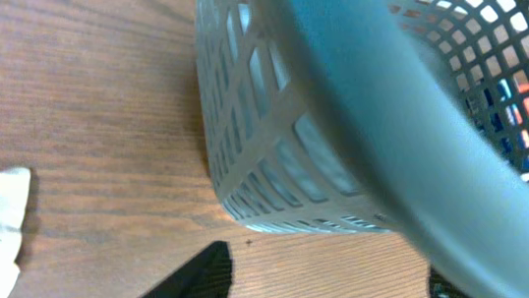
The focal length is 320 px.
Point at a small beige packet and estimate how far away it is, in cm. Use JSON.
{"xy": [12, 179], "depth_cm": 21.8}
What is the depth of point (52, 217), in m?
0.236
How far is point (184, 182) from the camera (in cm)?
28.7
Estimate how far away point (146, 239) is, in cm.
25.9
